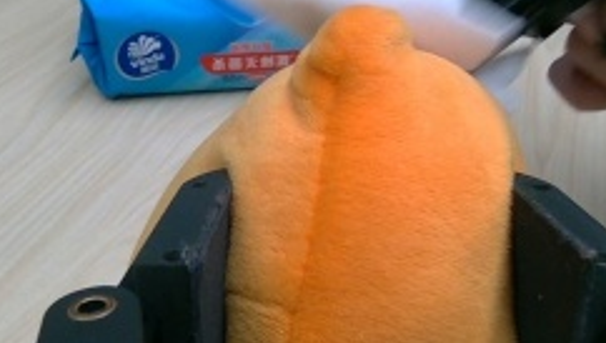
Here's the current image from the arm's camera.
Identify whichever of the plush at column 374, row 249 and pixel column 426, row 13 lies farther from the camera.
pixel column 426, row 13
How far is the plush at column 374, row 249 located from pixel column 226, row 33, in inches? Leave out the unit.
10.2
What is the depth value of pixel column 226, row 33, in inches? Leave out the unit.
12.7
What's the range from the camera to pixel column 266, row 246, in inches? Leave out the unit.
3.6
